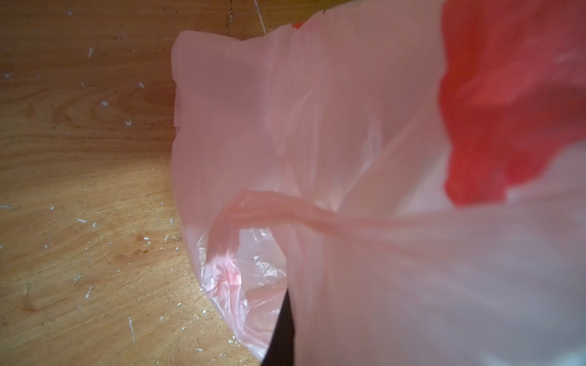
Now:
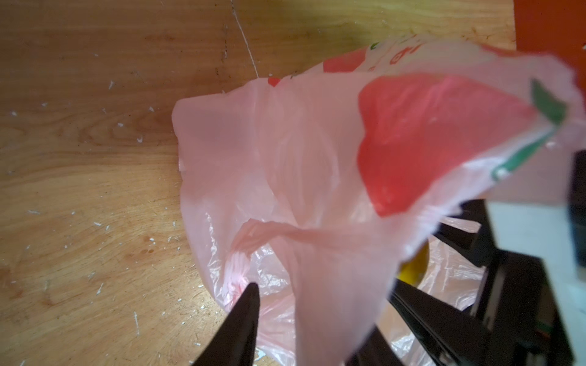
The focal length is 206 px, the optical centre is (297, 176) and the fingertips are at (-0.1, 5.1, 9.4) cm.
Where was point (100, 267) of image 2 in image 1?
[88, 269]
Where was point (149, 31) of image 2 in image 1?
out of view
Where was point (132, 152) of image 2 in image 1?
[120, 137]
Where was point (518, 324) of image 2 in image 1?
out of view
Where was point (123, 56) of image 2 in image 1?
[104, 16]
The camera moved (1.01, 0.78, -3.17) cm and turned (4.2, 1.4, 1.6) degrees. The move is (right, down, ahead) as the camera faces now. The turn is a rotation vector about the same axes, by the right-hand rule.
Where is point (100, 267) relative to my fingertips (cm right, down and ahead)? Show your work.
Same point in image 1: (88, 269)
Lens distortion: small
Corrected for the turn = (88, 269) rotated by (-4.2, -1.4, -1.6) degrees = (72, 297)
Shift in y = 297 - 267 = 30 px
Pixels from centre = 297 - 176 = 121 px
Depth = (focal length · move down - pixels from centre · move ahead) / shift = (206 · 0.78 - 121 · (-3.17)) / 30 = (160.68 - (-383.57)) / 30 = 544.25 / 30 = 18.1 cm
Right of the camera ≈ -17.4 cm
Down from the camera ≈ 7.6 cm
Offset = (right, down, depth) - fingertips = (-17.4, 7.6, 18.1) - (-0.1, 5.1, 9.4) = (-17.3, 2.5, 8.7) cm
Between the fingers? no
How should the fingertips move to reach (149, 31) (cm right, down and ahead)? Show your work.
Same point in image 1: out of view, so can't triangulate
Depth by eye ≈ 18.4 cm
Right of the camera ≈ -13.4 cm
Down from the camera ≈ -12.1 cm
Offset = (right, down, depth) - fingertips = (-13.4, -12.1, 18.4) - (-0.1, 5.1, 9.4) = (-13.3, -17.2, 9.0) cm
Between the fingers? no
